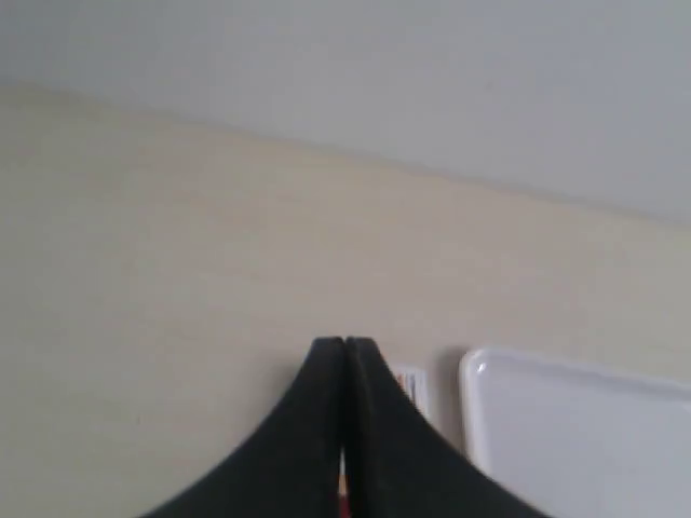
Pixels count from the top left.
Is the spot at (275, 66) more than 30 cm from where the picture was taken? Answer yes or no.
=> Yes.
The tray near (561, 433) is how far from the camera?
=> 40.9 cm.
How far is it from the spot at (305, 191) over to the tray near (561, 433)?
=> 33.0 cm.
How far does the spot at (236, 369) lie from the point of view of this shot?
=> 39.2 cm.
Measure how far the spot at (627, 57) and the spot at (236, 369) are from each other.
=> 47.5 cm.
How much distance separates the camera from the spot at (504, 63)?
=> 54.5 cm.
